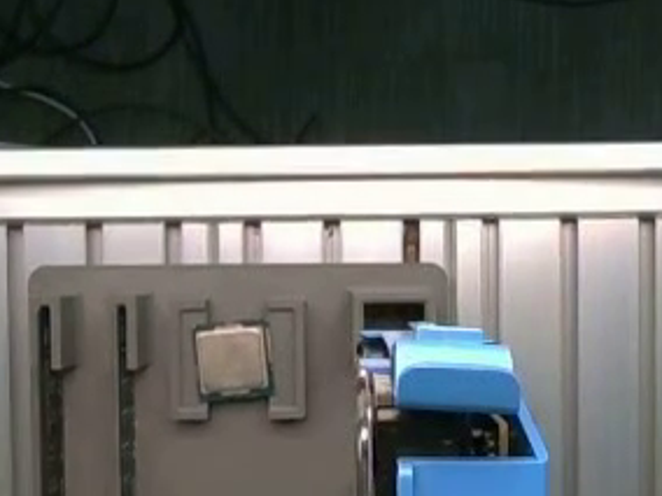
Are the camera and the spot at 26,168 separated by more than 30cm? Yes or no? Yes
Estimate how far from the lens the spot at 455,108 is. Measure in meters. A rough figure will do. 1.32m
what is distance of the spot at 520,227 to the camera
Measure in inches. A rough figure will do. 18in
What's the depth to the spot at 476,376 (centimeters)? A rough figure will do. 12cm
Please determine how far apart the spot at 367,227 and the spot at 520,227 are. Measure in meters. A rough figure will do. 0.08m
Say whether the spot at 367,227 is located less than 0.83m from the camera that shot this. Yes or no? Yes
